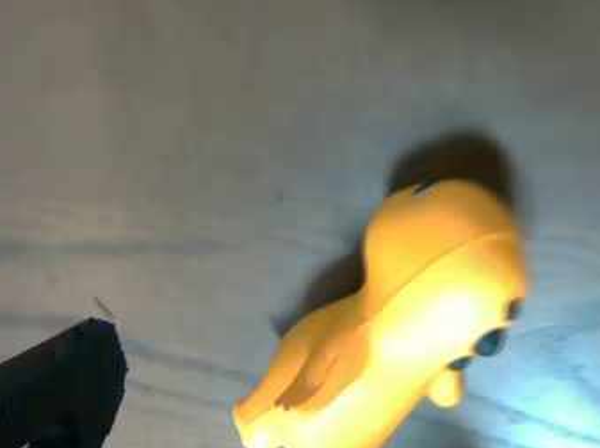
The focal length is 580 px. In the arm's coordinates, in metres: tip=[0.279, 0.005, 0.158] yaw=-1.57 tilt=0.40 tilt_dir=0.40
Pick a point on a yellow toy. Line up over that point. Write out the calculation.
Yellow toy: pixel (376, 352)
Where the gripper would land: (436, 212)
Gap right in the picture ~ -0.020 m
Gap up in the picture ~ -0.049 m
Picture right, in the arm's axes = (cos(yaw), sin(yaw)) = (cos(-1.57), sin(-1.57)) = (0.001, -1.000)
Picture up, in the arm's axes = (-sin(yaw), cos(yaw)) = (1.000, 0.001)
Move = gap right * picture right + gap up * picture up = -0.020 * (0.001, -1.000) + (-0.049) * (1.000, 0.001) = (-0.049, 0.020) m
New position = tip + move = (0.279, 0.005) + (-0.049, 0.020) = (0.230, 0.025) m
Distance to move = sqrt((-0.049)**2 + 0.020**2) = 0.053 m
Lined up before moving (within 0.02 m)? 0.053 >= 0.02, so no
